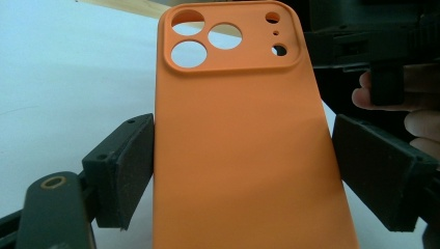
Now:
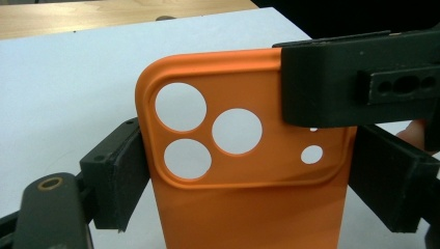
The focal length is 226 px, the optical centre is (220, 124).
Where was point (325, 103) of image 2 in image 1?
moved
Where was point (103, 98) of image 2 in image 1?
[90, 66]
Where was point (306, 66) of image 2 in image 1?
moved
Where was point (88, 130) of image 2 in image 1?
[64, 91]
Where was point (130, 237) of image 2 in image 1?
hidden
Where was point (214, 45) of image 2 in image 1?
hidden
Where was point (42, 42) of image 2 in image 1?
out of view
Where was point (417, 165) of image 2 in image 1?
on the gripper
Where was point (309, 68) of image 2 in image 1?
out of view
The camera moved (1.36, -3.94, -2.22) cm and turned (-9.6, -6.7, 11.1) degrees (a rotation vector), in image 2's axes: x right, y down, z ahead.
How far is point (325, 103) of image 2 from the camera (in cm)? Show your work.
Same point in image 1: it moved, so can't triangulate
Depth by eye ≈ 5.5 cm
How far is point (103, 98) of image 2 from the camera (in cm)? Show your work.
Same point in image 1: (90, 66)
Lens distortion: small
Without the rotation = (90, 66) rotated by (9.6, 6.7, -11.1) degrees = (106, 53)
Shift in y = 53 − 98 = -45 px
Pixels from centre = 53 − 124 = -71 px
Depth = (focal length × move down − pixels from centre × move ahead) / shift = (226 × (-3.94) − (-71) × (-2.22)) / (-45) = (-890.44 − 157.62) / (-45) = -1048.06 / (-45) = 23.3 cm
